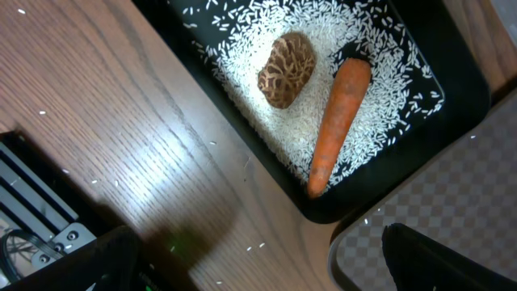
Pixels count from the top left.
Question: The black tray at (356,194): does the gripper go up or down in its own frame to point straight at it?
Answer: down

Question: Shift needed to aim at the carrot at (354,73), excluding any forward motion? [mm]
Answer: 79 right, 30 up

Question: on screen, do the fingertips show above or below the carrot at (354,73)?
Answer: below

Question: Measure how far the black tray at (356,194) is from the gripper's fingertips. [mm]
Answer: 192

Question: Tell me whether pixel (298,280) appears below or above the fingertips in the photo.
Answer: below

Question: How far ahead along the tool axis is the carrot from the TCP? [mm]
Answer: 154

